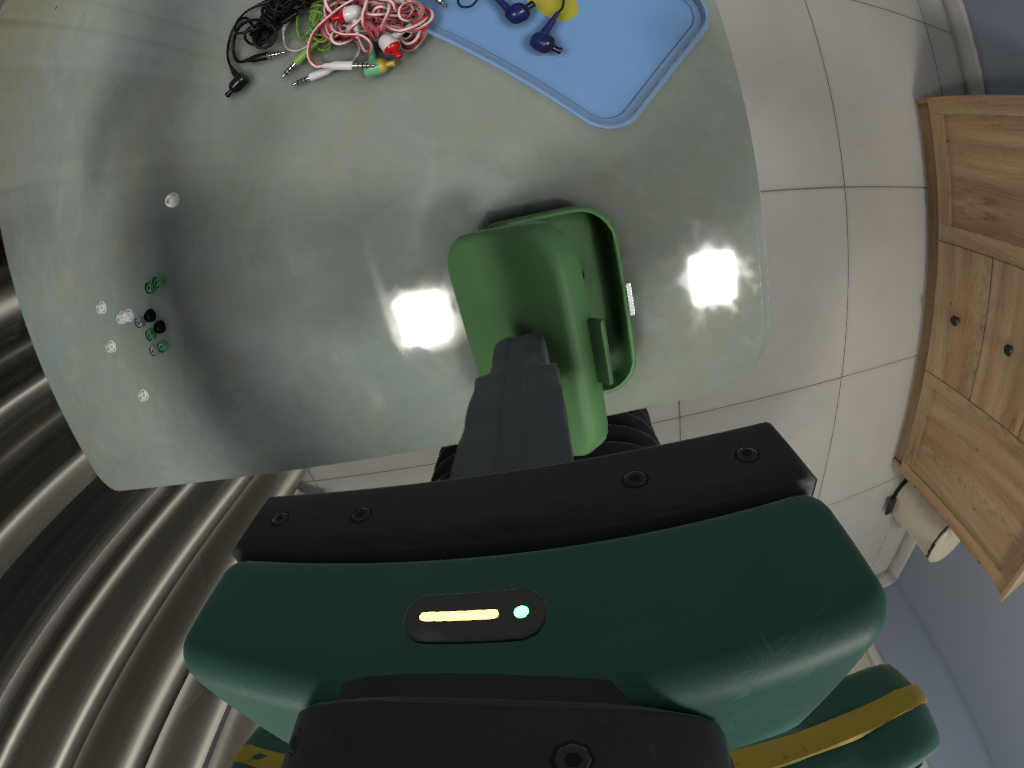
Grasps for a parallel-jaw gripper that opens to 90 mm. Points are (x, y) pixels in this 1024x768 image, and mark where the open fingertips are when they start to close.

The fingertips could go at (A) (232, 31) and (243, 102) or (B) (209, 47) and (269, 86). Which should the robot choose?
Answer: A

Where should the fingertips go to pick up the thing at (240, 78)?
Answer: [[231, 116], [246, 16]]

